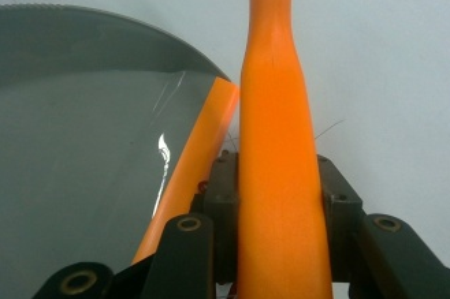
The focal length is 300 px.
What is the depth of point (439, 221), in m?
0.151
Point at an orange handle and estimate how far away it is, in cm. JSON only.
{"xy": [285, 287], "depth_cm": 6.8}
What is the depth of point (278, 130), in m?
0.092
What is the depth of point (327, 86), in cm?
18.7
